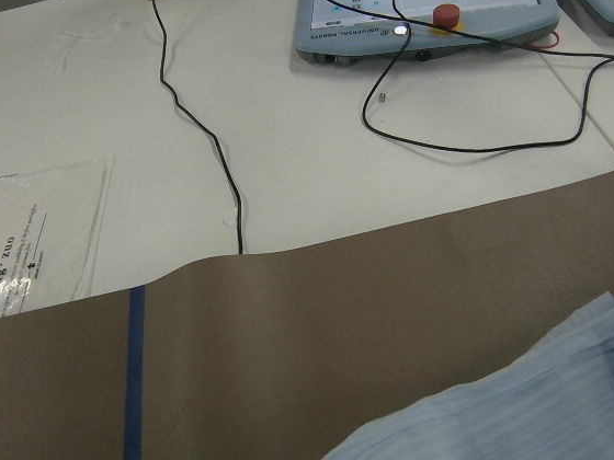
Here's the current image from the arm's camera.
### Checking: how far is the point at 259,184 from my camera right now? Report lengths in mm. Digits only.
515

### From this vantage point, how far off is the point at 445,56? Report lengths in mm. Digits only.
591

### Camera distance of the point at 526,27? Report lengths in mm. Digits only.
554

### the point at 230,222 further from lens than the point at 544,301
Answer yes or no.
yes

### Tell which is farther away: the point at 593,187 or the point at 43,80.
point at 43,80

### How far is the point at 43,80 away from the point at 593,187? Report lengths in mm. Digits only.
681

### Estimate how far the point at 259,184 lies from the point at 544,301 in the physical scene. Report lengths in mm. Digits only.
308

